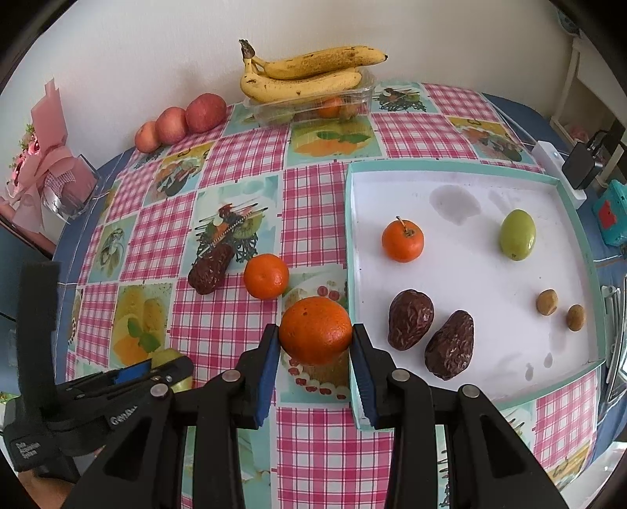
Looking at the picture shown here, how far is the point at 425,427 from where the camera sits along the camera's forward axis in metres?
0.05

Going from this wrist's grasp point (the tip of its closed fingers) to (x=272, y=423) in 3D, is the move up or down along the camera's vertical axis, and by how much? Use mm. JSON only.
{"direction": "down", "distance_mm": 90}

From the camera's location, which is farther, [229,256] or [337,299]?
[229,256]

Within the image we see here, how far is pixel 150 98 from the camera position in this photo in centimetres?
33.4

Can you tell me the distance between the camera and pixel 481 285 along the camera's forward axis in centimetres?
17.4

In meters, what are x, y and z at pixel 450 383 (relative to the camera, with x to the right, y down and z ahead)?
(0.110, 0.091, 0.152)

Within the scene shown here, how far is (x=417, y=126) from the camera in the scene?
10.41 inches

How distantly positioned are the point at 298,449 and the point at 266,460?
0.03 m

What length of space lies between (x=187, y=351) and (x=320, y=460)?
15.8 cm

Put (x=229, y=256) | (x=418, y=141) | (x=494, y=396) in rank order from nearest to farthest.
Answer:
1. (x=494, y=396)
2. (x=229, y=256)
3. (x=418, y=141)

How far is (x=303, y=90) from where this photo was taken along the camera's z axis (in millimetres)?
245

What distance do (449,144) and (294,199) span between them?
20.9 centimetres

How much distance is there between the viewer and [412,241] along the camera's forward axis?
0.567ft

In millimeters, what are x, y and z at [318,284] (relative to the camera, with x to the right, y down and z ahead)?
(5, 13, 208)

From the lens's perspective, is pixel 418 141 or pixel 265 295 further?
pixel 418 141

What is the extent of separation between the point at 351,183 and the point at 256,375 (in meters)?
0.20

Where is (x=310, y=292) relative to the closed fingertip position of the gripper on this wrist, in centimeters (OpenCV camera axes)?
(-0.3, -1.6, 7.7)

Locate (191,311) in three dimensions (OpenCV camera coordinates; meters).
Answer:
(-0.123, 0.043, 0.220)

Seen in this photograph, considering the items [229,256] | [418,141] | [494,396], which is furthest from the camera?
[418,141]

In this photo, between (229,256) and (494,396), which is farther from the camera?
(229,256)

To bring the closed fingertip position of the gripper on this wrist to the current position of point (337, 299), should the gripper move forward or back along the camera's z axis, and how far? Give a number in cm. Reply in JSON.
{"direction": "forward", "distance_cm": 7.1}

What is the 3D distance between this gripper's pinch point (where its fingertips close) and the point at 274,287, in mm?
72

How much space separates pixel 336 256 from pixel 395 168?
0.11m

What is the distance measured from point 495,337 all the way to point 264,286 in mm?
202

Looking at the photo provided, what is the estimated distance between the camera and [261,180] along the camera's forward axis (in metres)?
0.27

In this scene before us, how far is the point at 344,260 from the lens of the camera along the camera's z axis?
21.2cm

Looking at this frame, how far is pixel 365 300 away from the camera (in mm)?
192
